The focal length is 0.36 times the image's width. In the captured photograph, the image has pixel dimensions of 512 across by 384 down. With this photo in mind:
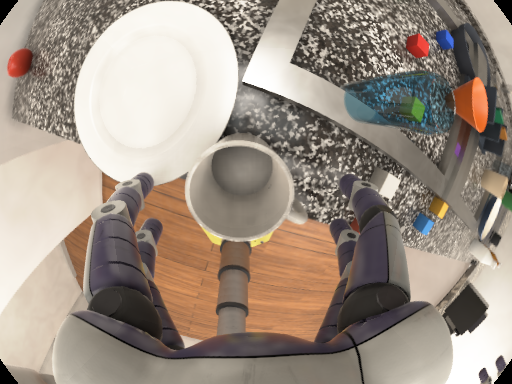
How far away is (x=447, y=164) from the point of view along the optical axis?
221 millimetres

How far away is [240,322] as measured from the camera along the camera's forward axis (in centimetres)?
53.3

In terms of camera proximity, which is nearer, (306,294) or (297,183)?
(297,183)

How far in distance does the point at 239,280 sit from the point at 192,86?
0.71 metres

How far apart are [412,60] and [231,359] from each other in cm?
39.5

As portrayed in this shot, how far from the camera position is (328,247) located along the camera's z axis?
4.889 ft

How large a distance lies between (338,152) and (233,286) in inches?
25.29

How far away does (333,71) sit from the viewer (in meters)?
0.19

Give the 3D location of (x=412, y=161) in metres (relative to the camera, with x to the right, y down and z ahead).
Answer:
(0.247, -0.048, 0.214)

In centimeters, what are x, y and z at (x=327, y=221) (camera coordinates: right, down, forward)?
(11.4, 4.7, 27.5)

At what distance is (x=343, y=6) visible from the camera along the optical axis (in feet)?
0.47

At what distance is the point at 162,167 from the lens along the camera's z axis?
21.3 cm

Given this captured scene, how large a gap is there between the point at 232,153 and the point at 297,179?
93mm

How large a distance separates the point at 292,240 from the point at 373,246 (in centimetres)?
142.6

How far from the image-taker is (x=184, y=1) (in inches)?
5.38

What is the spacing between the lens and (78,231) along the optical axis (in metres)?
1.34

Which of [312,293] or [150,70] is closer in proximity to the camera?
[150,70]

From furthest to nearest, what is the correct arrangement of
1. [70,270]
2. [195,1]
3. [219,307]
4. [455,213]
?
[70,270] > [219,307] > [455,213] > [195,1]

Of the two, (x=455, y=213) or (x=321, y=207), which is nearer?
(x=321, y=207)

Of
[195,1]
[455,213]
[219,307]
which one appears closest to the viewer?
[195,1]

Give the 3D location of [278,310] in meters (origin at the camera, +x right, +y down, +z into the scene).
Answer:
(0.267, 1.404, 1.860)

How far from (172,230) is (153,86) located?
4.457 feet

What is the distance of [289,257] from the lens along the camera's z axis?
1505 mm
